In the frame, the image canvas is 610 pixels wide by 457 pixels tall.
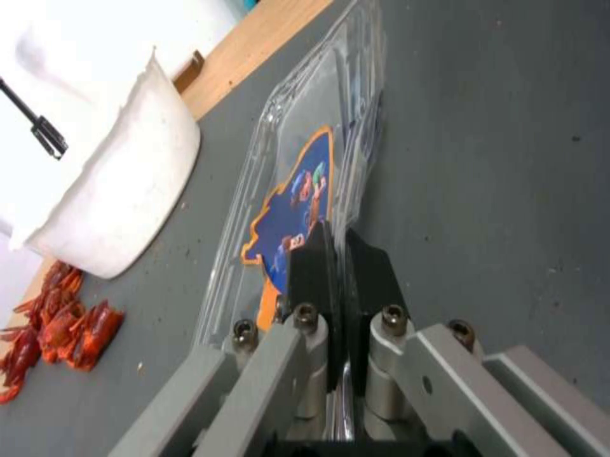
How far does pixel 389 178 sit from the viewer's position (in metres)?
0.17

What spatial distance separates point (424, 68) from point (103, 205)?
0.948 ft

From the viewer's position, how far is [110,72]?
651 millimetres

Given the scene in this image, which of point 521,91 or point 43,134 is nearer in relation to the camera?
point 521,91

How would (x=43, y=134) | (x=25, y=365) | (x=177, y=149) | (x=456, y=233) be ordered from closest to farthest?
(x=456, y=233) < (x=177, y=149) < (x=25, y=365) < (x=43, y=134)

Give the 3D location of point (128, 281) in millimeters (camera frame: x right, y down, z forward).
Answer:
(-192, 39, 332)

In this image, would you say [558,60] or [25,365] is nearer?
[558,60]

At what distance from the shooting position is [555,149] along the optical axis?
122mm

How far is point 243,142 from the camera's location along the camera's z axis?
1.012 ft

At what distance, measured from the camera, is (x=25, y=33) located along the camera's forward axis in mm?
610

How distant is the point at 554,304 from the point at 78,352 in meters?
0.35

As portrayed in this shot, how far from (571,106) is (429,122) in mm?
61

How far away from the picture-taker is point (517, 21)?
0.536 feet

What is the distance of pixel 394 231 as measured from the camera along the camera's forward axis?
0.15m

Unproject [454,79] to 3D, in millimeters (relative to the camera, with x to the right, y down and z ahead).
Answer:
(83, -65, 173)

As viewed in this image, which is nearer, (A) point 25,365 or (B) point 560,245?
(B) point 560,245

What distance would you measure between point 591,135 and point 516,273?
50 mm

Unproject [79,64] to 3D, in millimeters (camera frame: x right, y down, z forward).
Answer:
(-480, -268, 643)

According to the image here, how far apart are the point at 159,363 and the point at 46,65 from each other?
2.307 feet

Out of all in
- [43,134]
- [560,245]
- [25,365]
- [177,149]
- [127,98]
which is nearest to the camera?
[560,245]

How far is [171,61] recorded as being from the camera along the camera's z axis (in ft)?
1.94

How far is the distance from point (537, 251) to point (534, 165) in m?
0.03

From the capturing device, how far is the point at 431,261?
0.13 m
